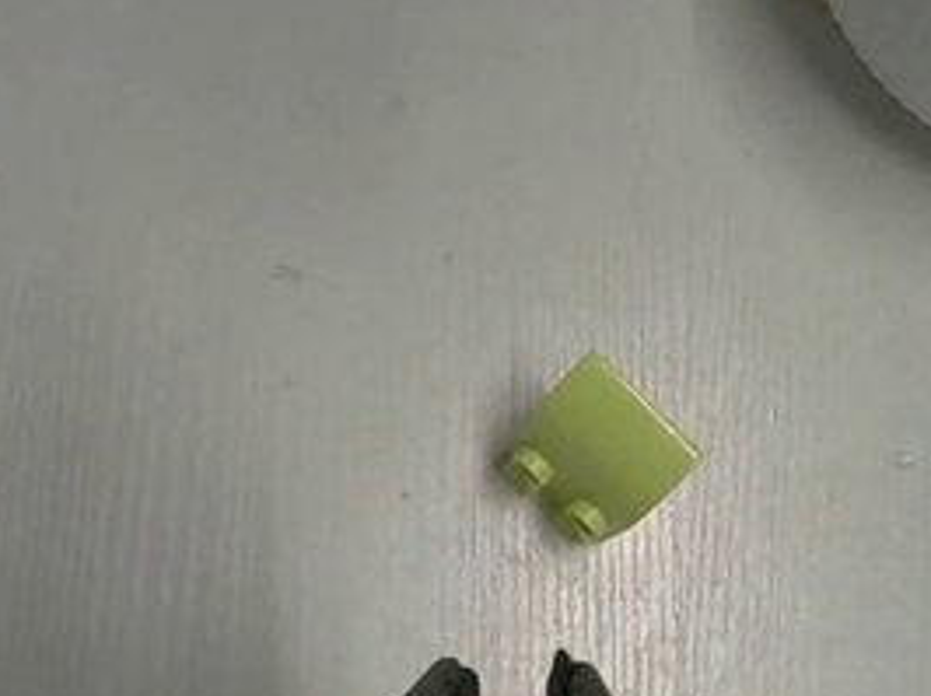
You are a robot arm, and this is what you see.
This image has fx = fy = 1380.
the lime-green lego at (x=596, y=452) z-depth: 28.0 cm
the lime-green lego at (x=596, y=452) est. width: 3.1 cm
